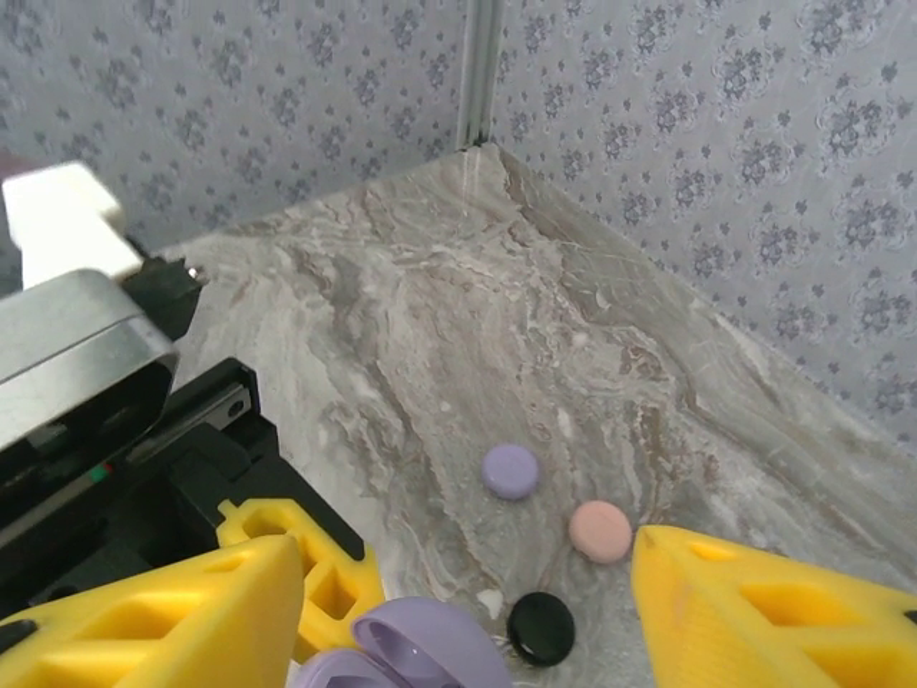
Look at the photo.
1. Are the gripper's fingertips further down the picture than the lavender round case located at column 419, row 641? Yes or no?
No.
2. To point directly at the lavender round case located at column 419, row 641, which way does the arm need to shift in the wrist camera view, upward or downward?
Down, toward the lavender round case located at column 419, row 641.
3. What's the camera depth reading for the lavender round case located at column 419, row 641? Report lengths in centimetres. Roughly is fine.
Approximately 13 cm.
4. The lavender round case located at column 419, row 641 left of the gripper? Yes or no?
Yes
